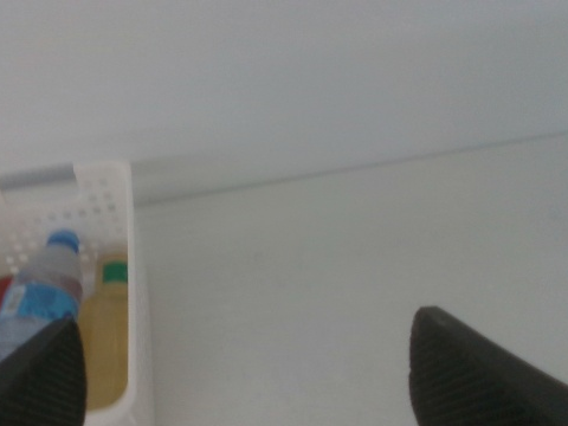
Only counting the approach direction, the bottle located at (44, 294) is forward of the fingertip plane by thirty centimetres.
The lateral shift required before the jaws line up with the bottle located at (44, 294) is sixteen centimetres left.
